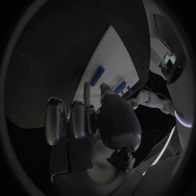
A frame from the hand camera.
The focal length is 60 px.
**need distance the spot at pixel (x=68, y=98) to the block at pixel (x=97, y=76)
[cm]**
11.9 centimeters

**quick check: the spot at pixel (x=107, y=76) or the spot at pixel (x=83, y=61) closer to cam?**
the spot at pixel (x=83, y=61)

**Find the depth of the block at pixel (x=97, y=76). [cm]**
13.1 centimeters

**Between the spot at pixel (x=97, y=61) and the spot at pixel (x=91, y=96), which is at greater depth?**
the spot at pixel (x=91, y=96)

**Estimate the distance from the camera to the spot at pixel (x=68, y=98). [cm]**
17.7 centimeters

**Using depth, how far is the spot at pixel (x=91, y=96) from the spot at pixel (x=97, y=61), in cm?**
12.2 centimeters

